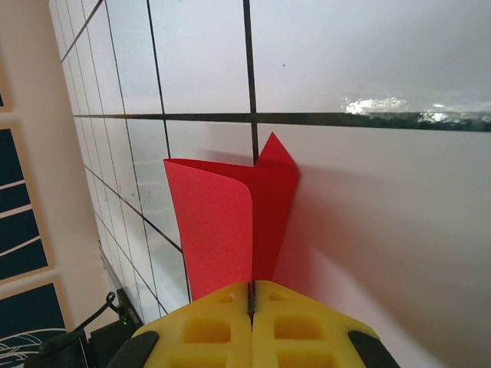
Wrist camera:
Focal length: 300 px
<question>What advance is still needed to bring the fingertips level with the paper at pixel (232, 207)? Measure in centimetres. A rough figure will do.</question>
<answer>About 3 cm.</answer>
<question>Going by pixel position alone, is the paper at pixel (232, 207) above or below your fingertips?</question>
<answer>Above.</answer>
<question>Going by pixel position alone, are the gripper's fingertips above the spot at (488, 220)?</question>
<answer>No.</answer>
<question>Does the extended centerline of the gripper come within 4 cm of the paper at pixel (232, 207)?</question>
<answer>Yes.</answer>
